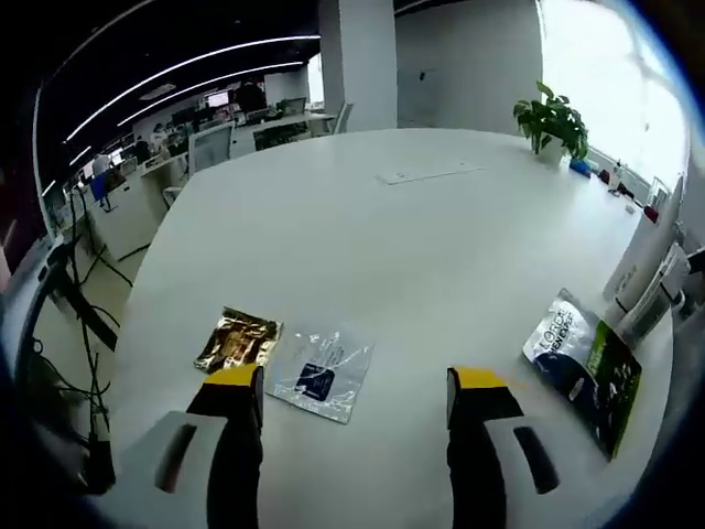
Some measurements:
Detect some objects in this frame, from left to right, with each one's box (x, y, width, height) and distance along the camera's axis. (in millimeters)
1. white desk: [110, 129, 562, 400], 246 mm
2. office chair: [162, 186, 21, 23], 1209 mm
3. computer monitor: [172, 107, 24, 20], 3040 mm
4. office chair: [188, 123, 44, 53], 1171 mm
5. gold foil packet: [194, 307, 88, 67], 169 mm
6. computer monitor: [206, 90, 24, 17], 3166 mm
7. computer monitor: [246, 108, 23, 17], 2551 mm
8. office chair: [283, 98, 23, 18], 2777 mm
9. office chair: [332, 102, 22, 32], 1533 mm

